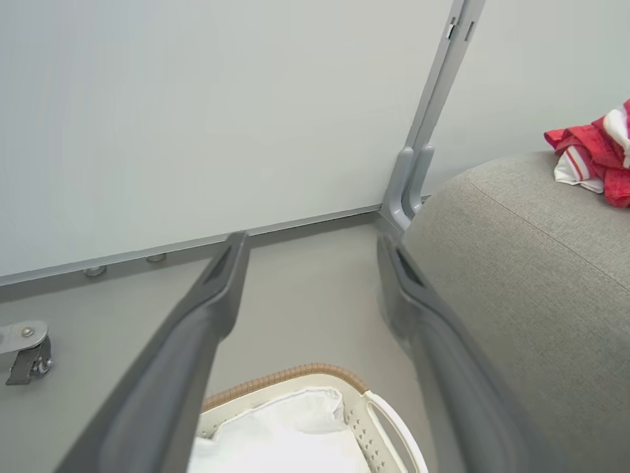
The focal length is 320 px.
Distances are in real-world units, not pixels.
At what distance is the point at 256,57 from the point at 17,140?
1.091 feet

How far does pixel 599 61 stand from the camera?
33.09 inches

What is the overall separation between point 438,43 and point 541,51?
0.32 metres

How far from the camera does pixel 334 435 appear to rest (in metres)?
0.41

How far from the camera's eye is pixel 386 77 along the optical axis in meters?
0.58

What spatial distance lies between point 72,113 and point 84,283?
33.9 centimetres

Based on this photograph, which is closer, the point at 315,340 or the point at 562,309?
the point at 562,309

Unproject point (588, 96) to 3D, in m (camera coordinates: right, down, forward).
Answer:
(0.815, -0.416, 0.930)

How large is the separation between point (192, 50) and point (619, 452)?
0.67 meters

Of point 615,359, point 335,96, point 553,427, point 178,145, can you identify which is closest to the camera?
point 615,359

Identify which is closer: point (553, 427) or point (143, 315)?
point (553, 427)

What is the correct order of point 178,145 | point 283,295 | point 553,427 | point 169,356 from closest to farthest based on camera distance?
point 169,356 → point 553,427 → point 178,145 → point 283,295

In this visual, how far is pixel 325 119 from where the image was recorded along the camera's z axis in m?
0.58

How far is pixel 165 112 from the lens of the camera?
0.44 meters

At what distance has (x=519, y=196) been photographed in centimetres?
41.5

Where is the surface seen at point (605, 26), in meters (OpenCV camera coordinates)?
(0.722, -0.520, 0.757)

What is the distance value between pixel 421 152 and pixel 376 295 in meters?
0.35

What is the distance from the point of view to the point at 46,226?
1.512 ft

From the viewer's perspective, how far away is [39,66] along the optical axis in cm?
34.1

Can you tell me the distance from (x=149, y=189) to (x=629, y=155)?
0.65 metres

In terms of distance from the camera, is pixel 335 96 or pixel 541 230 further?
pixel 335 96

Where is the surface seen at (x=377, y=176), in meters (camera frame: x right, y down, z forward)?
(0.144, -0.140, 0.743)

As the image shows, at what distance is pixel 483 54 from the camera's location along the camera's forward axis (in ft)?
2.14
